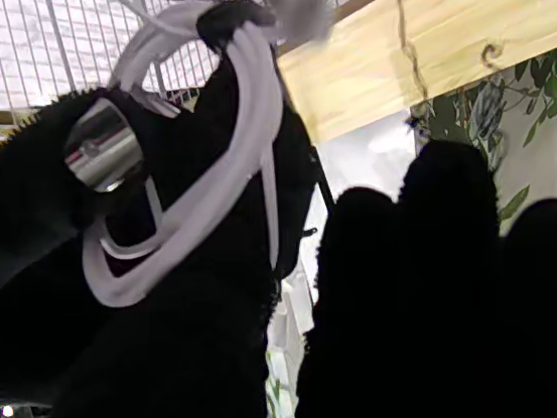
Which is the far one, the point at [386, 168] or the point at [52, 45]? The point at [386, 168].
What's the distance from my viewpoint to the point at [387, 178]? Approx. 102.4 cm.
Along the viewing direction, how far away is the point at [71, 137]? Approx. 11.9 cm.
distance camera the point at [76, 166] Approx. 11.8 cm.
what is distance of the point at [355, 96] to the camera Approx. 44.3 cm.
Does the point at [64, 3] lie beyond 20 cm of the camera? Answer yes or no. Yes.
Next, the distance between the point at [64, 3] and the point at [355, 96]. Approx. 31.3 cm.
